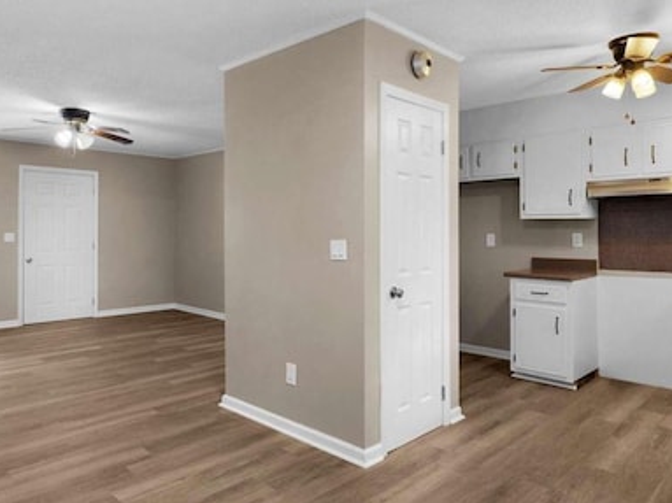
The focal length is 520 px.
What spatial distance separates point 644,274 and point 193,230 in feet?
19.5

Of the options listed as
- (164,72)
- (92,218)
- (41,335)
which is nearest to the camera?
(164,72)

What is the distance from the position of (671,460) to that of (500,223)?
2638 millimetres

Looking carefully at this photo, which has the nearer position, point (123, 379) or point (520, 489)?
point (520, 489)

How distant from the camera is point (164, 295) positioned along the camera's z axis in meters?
8.35

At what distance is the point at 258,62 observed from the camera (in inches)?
137

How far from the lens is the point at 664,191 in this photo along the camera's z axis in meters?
4.15

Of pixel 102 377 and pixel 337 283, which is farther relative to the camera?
pixel 102 377

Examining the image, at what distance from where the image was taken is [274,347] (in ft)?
11.3

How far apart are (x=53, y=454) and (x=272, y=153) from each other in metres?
2.25

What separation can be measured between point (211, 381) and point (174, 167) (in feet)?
16.0

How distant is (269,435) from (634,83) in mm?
3152

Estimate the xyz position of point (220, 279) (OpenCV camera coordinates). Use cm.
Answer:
(-171, 40, 751)

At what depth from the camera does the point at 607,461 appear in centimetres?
306

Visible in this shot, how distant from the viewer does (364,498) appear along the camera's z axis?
259cm

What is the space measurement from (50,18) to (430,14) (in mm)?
2197

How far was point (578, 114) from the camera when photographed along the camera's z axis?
4598mm

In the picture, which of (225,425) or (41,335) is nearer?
(225,425)

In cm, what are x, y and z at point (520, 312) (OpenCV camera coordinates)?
(156, 52, 461)

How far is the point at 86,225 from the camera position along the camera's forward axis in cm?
740

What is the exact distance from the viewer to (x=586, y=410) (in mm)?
3866

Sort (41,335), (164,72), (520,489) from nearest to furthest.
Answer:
(520,489) < (164,72) < (41,335)

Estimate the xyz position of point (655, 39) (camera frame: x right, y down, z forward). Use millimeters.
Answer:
(1878, -1264, 3190)
